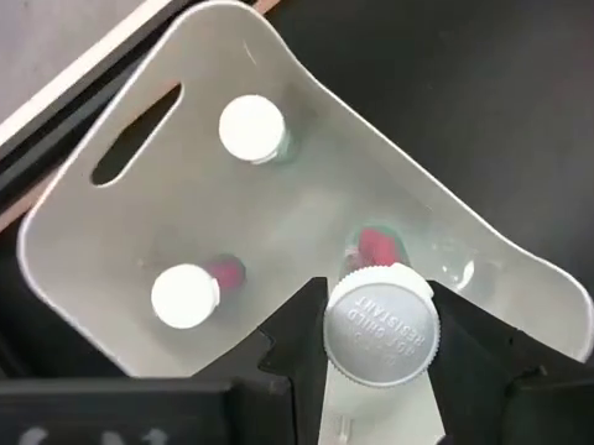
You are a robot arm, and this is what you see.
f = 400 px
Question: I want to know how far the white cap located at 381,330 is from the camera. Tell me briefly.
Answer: Looks like 8.5 cm.

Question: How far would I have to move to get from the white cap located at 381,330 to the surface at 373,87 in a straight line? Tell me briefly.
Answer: That's roughly 17.7 cm.

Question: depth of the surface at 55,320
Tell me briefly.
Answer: I'd say 27.1 cm.

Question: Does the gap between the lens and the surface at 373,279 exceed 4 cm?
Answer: yes

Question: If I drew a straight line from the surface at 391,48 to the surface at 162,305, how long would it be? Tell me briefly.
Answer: I'd say 18.2 cm.

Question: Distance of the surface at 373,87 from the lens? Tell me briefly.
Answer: Depth: 22.7 cm.

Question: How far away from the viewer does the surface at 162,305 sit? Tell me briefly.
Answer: Maybe 18.4 cm.

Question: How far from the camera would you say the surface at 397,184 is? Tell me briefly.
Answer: Approximately 22.3 cm.

